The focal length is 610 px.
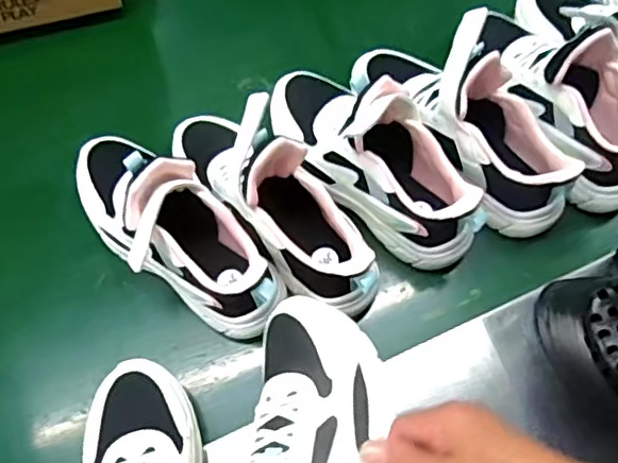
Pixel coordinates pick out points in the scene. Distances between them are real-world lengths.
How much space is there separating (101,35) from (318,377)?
0.519 m

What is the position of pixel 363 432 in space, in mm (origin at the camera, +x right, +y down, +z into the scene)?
(41, 152, 462)

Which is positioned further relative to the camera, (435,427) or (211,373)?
(211,373)

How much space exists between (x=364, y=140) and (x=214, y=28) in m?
0.297

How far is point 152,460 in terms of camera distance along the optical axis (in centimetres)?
48.2

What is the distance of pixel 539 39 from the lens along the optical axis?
66.7cm

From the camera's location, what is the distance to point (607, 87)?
2.094ft

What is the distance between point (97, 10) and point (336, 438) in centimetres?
57.1

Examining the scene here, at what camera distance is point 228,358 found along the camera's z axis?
24.35 inches

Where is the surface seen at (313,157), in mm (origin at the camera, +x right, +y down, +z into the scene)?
(4, -77, 637)

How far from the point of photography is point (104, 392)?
20.62 inches

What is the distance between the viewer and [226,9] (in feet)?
2.540

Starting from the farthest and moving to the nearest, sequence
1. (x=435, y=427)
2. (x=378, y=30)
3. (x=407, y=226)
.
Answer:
1. (x=378, y=30)
2. (x=407, y=226)
3. (x=435, y=427)

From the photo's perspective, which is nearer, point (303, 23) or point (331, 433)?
point (331, 433)

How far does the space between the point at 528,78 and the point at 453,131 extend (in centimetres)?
11.5

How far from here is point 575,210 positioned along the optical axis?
0.662 m

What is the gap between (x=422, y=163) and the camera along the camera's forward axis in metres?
0.623

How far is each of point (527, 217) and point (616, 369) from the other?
0.651 ft

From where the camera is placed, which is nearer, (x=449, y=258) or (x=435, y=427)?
(x=435, y=427)

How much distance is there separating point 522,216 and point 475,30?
0.194m

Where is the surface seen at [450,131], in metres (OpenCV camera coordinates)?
(0.140, -0.100, 0.610)

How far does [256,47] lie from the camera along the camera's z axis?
753 mm

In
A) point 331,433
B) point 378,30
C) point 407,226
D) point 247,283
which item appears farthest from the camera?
point 378,30
